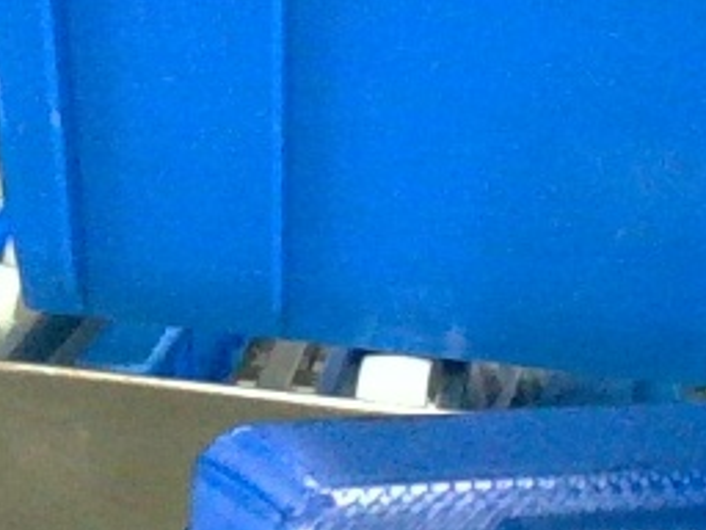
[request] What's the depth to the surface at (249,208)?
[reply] 33.3 centimetres
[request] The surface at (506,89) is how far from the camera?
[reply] 30.2 centimetres
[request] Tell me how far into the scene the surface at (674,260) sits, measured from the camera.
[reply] 31.4 centimetres
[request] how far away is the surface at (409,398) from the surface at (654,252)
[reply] 9.0 centimetres
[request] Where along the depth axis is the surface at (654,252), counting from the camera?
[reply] 31.4 centimetres
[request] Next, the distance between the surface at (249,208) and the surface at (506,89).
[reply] 8.4 centimetres
